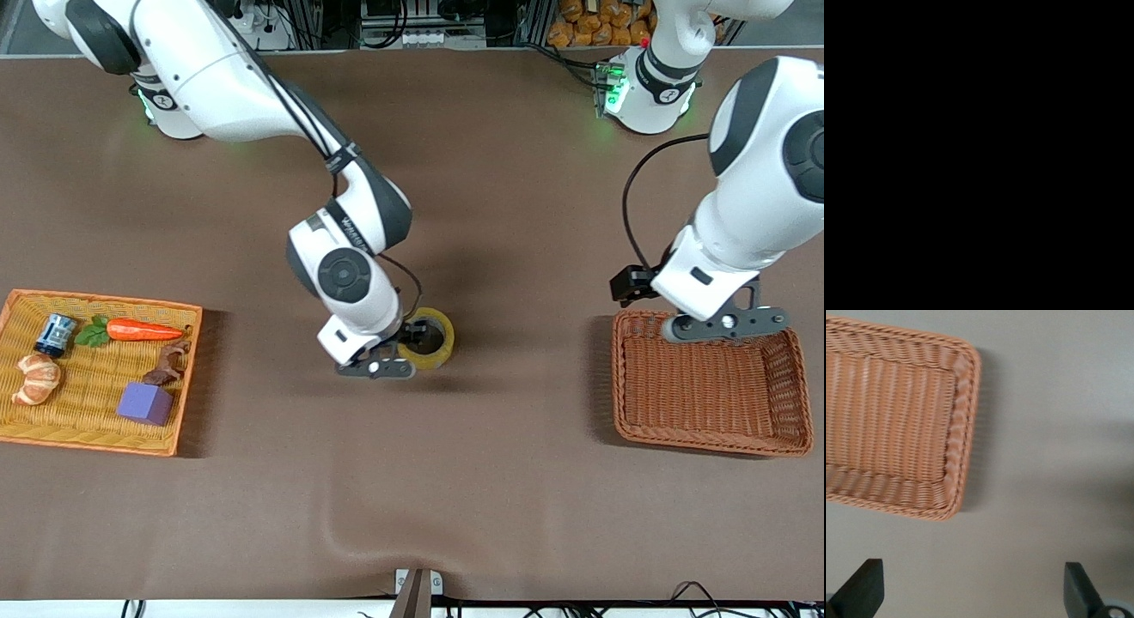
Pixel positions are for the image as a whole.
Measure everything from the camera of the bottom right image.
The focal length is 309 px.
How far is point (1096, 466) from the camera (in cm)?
47.1
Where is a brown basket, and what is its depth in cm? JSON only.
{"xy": [963, 427], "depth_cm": 40.5}
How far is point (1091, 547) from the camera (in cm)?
49.5
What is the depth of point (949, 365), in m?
0.432
